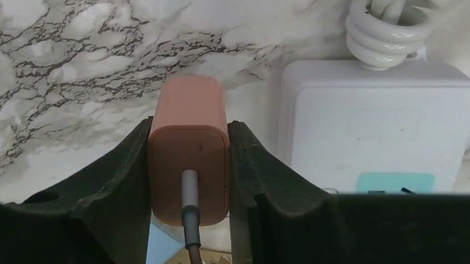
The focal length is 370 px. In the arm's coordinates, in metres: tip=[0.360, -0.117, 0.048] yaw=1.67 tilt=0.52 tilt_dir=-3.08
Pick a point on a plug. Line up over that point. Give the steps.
Plug: pixel (187, 165)
Spot straight below the gripper: (195, 129)
Gap right in the picture ≈ -0.002 m
Gap up in the picture ≈ 0.003 m
Picture right, in the arm's axes = (cos(yaw), sin(yaw)) = (cos(1.67), sin(1.67)) = (-0.099, 0.995)
Picture up, in the arm's axes = (-sin(yaw), cos(yaw)) = (-0.995, -0.099)
Move = gap right × picture right + gap up × picture up = -0.002 × (-0.099, 0.995) + 0.003 × (-0.995, -0.099) = (-0.003, -0.002) m
Goal = tip + move = (0.360, -0.117) + (-0.003, -0.002) = (0.357, -0.119) m
Distance to move = √((-0.003)² + (-0.002)²) = 0.004 m
Lined up before moving (within 0.02 m)? 0.004 < 0.02, so yes
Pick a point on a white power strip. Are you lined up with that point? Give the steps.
White power strip: pixel (376, 117)
Spot straight below the gripper: (195, 129)
Gap right in the picture ≈ 0.076 m
Gap up in the picture ≈ 0.003 m
Picture right, in the arm's axes = (cos(yaw), sin(yaw)) = (cos(1.67), sin(1.67)) = (-0.099, 0.995)
Picture up, in the arm's axes = (-sin(yaw), cos(yaw)) = (-0.995, -0.099)
Move = gap right × picture right + gap up × picture up = 0.076 × (-0.099, 0.995) + 0.003 × (-0.995, -0.099) = (-0.011, 0.075) m
Goal = tip + move = (0.360, -0.117) + (-0.011, 0.075) = (0.349, -0.042) m
Distance to move = √((-0.011)² + 0.075²) = 0.076 m
Lined up (within 0.02 m)? 0.076 ≥ 0.02, so no
